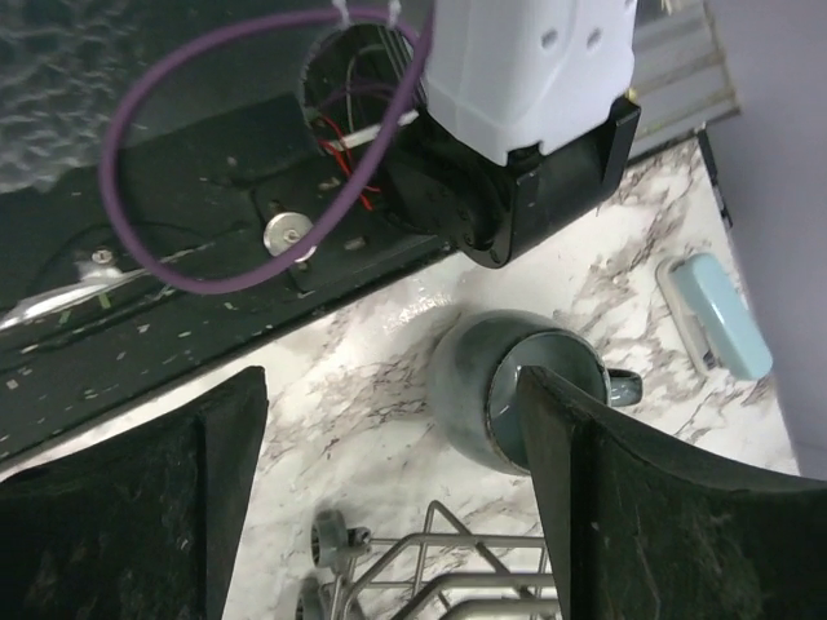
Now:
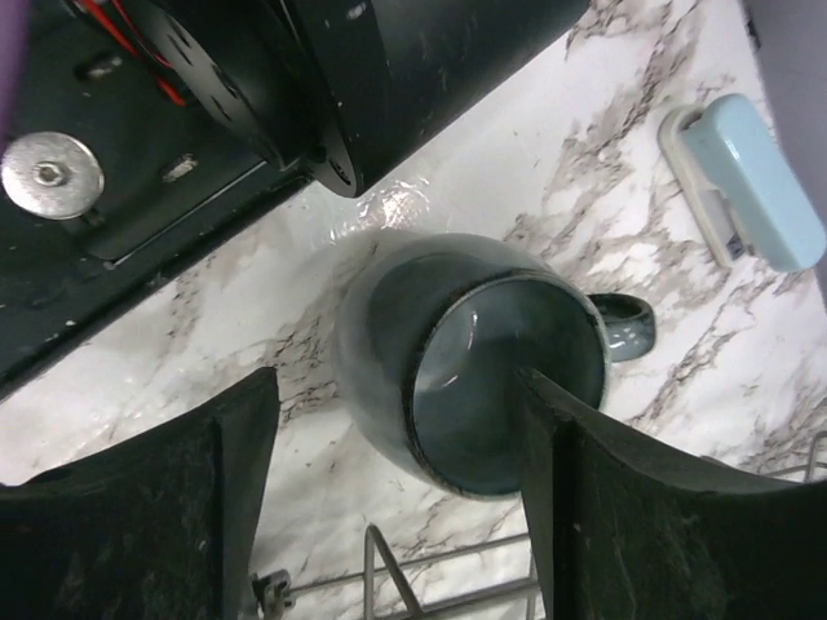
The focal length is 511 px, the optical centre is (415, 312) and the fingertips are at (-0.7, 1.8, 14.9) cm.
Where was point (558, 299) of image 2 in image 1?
[580, 352]
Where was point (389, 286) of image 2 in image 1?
[476, 331]
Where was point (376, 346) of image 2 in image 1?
[469, 362]
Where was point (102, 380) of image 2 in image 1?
[278, 367]
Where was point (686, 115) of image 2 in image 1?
[675, 262]
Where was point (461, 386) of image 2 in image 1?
[512, 413]
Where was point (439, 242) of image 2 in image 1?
[507, 312]
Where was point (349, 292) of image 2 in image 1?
[442, 340]
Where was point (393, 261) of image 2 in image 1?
[476, 320]
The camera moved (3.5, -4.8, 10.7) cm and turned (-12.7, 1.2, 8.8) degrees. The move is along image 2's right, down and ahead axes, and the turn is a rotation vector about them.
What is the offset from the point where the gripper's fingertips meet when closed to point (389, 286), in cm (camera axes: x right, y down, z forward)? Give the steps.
Match in image 1: (476, 331)
Lens distortion: small
Without the rotation = (476, 331) rotated by (12.7, -1.2, -8.8) degrees = (460, 208)
Shift in y = 208 − 286 = -78 px
Pixels from centre = 208 − 312 = -104 px
Depth = (focal length × move down − pixels from centre × move ahead) / shift = (511 × (-4.8) − (-104) × 10.7) / (-78) = (-2452.8 − (-1112.8)) / (-78) = -1340 / (-78) = 17.2 cm
Right of the camera = (x − centre x) × depth / focal length = (389 − 415) × 17.2 / 511 = -0.9 cm
Down from the camera = (y − centre y) × depth / focal length = (286 − 312) × 17.2 / 511 = -0.9 cm
Offset = (right, down, depth) − fingertips = (-0.9, -0.9, 17.2) − (-0.7, 1.8, 14.9) = (-0.2, -2.7, 2.3) cm
If I closed now, would that point be between the fingertips? no
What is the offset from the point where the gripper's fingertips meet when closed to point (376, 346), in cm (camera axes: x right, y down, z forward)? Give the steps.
Match in image 1: (469, 362)
Lens distortion: small
Without the rotation = (469, 362) rotated by (12.7, -1.2, -8.8) degrees = (457, 241)
Shift in y = 241 − 346 = -105 px
Pixels from centre = 241 − 312 = -71 px
Depth = (focal length × move down − pixels from centre × move ahead) / shift = (511 × (-4.8) − (-71) × 10.7) / (-105) = (-2452.8 − (-759.7)) / (-105) = -1693.1 / (-105) = 16.1 cm
Right of the camera = (x − centre x) × depth / focal length = (376 − 415) × 16.1 / 511 = -1.2 cm
Down from the camera = (y − centre y) × depth / focal length = (346 − 312) × 16.1 / 511 = 1.1 cm
Offset = (right, down, depth) − fingertips = (-1.2, 1.1, 16.1) − (-0.7, 1.8, 14.9) = (-0.5, -0.7, 1.2) cm
If I closed now, would that point be between the fingertips? maybe
